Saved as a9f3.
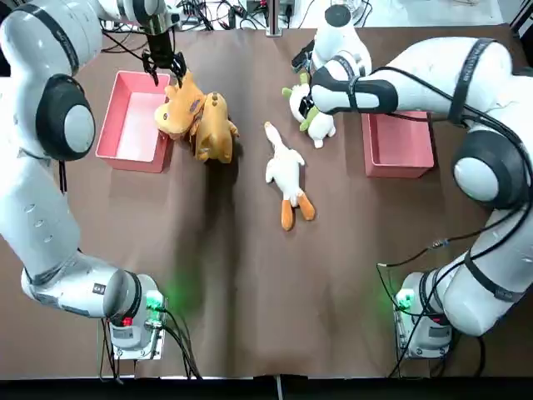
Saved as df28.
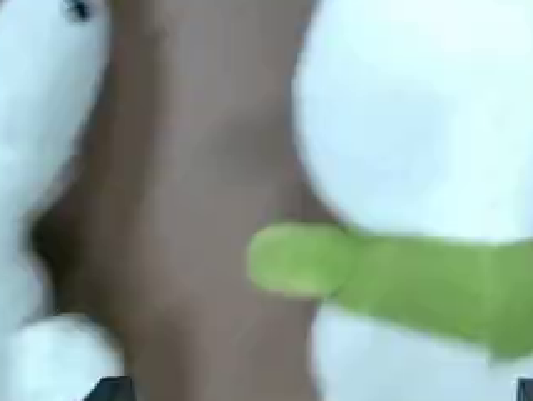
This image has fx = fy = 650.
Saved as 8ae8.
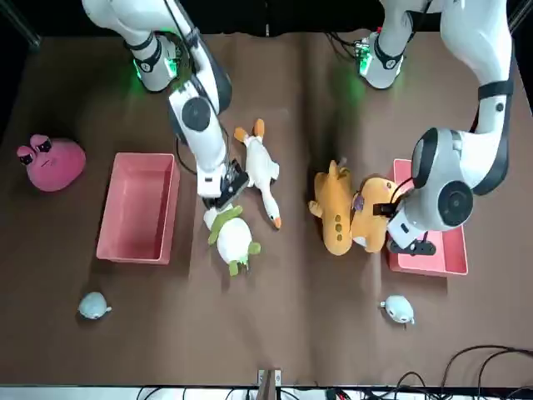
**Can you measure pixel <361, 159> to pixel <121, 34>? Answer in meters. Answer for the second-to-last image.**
Approx. 0.145 meters

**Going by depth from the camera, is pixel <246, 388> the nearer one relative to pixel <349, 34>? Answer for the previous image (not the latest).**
No

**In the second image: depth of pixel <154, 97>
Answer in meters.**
Approx. 0.307 meters

